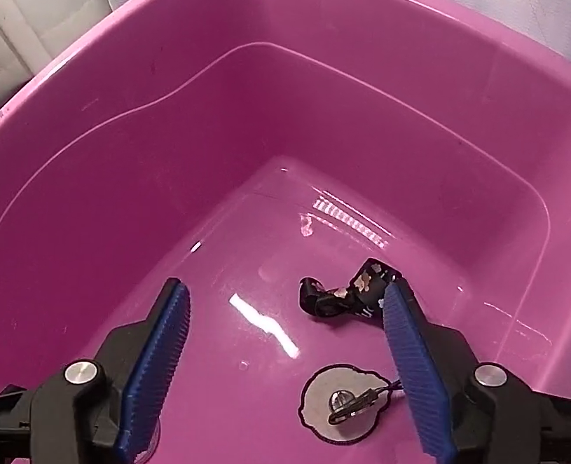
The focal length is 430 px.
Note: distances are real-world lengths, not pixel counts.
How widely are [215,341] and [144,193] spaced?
113 millimetres

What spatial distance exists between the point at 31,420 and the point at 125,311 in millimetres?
260

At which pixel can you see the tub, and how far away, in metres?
(19, 204), 0.204 metres

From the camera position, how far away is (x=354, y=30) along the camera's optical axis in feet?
0.618

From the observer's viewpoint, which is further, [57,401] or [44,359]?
[44,359]

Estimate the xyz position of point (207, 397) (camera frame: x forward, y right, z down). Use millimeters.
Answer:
(280, -54, 115)

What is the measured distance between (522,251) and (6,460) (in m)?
0.219

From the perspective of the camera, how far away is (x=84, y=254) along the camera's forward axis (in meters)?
0.259

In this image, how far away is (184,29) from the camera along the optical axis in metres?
0.216

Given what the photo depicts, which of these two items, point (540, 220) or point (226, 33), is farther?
point (226, 33)

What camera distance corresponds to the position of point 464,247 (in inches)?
9.94

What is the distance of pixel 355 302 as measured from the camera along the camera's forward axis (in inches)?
10.54

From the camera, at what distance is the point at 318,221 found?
0.314m

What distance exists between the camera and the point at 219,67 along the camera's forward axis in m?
0.250

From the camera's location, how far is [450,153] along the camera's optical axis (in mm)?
203

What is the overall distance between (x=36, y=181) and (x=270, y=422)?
0.679 feet

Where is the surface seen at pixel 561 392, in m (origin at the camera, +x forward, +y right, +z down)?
(0.091, 0.072, 0.044)

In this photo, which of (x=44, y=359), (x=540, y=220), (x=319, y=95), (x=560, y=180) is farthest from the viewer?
(x=44, y=359)
